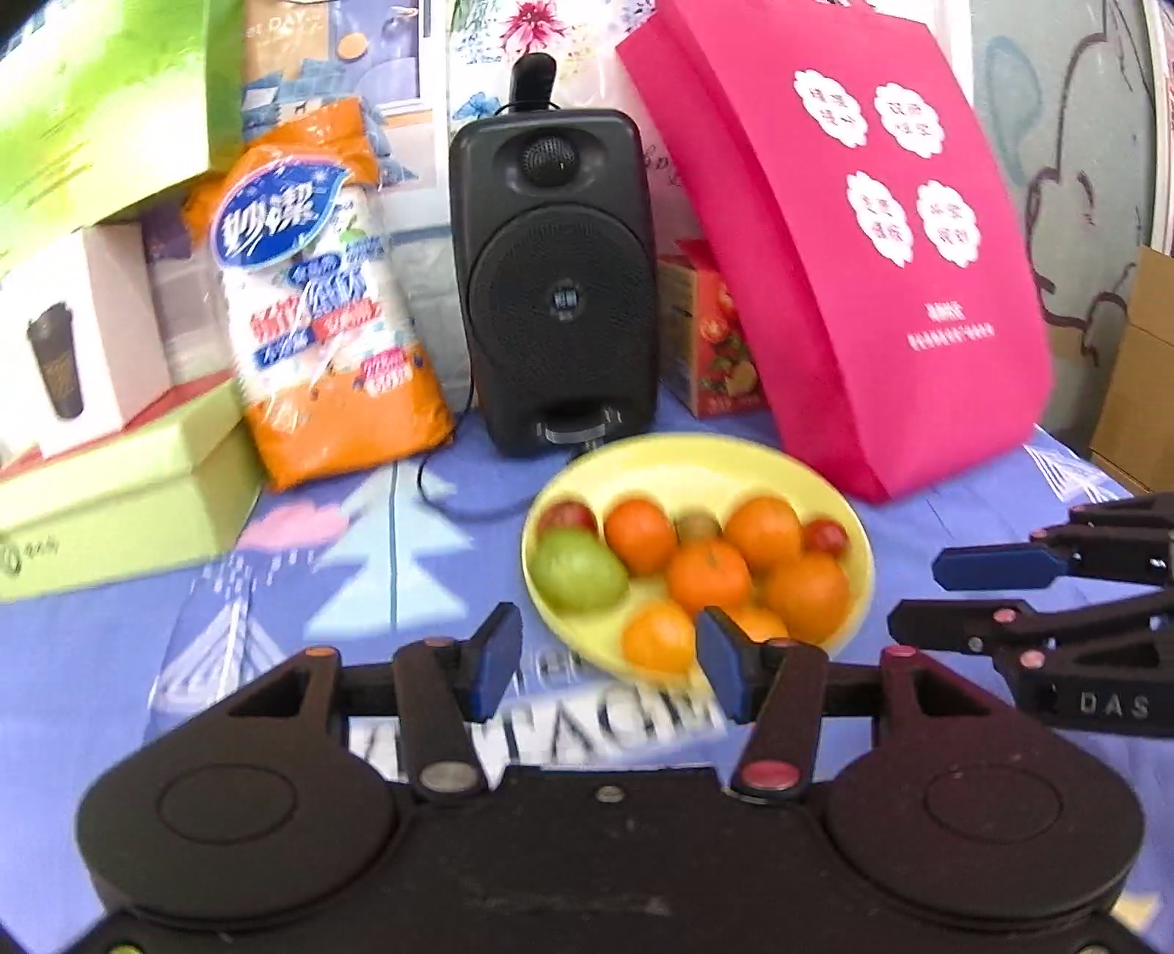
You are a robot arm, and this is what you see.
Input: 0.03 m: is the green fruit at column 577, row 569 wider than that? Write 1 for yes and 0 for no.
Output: 1
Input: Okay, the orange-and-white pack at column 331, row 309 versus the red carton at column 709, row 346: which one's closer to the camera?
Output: the orange-and-white pack
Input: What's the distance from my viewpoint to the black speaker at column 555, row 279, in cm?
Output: 31.5 cm
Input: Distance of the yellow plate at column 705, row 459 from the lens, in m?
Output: 0.344 m
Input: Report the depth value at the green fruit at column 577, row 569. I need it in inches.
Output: 9.7 in
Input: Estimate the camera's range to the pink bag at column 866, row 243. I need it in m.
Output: 0.304 m
